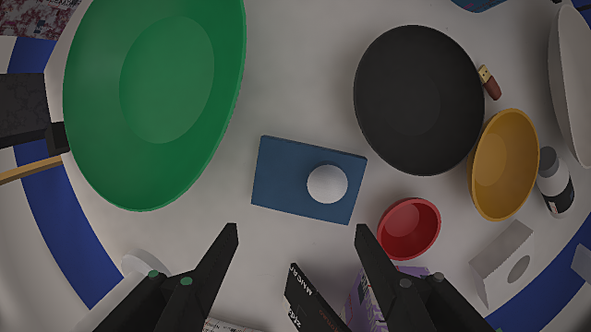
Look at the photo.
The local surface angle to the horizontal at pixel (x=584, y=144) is 46 deg.
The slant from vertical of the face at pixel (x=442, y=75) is 56 deg.
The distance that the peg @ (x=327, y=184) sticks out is 1.3 centimetres.
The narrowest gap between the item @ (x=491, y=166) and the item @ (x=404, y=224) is 2.9 centimetres.
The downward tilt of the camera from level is 75 deg.
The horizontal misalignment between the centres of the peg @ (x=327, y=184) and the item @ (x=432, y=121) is 8.7 centimetres.
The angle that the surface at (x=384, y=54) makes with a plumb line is 49 deg.
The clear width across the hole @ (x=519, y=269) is 3.9 centimetres.
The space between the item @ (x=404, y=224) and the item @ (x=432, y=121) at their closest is 2.0 centimetres.
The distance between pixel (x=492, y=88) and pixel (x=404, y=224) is 14.4 centimetres.
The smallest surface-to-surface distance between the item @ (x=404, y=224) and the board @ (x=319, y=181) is 2.2 centimetres.
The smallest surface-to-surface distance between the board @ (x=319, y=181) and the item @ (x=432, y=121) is 1.2 centimetres.
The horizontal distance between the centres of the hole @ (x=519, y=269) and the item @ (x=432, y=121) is 23.1 centimetres.
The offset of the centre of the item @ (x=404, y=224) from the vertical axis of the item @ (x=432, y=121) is 9.7 centimetres.
